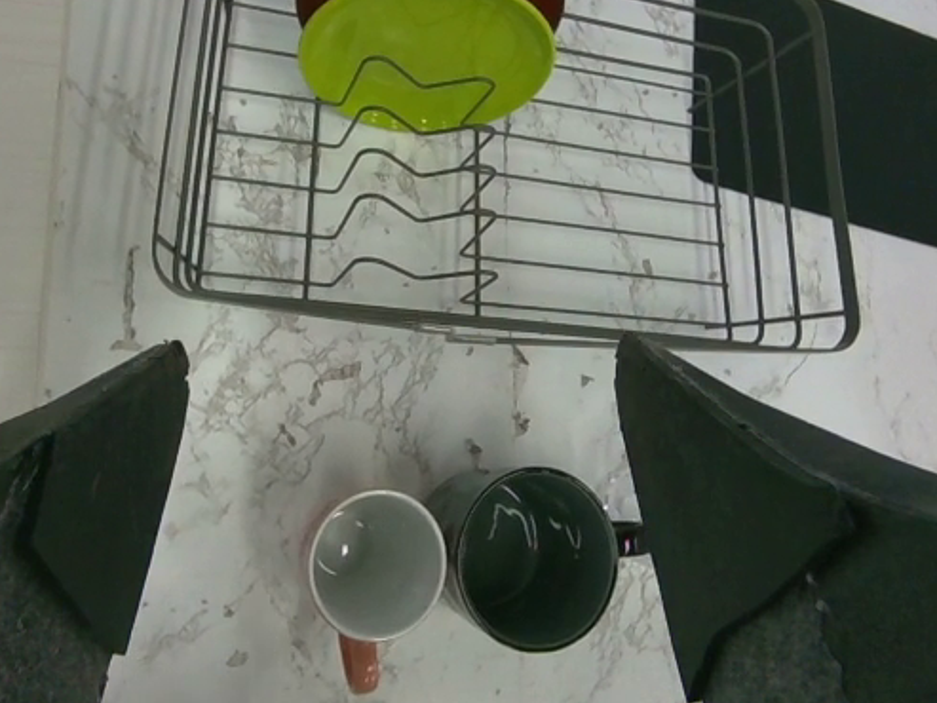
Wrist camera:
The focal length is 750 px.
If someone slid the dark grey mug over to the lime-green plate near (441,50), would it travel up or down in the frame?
up
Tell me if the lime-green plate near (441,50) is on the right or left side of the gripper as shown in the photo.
right
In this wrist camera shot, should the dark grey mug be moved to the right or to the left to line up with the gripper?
left
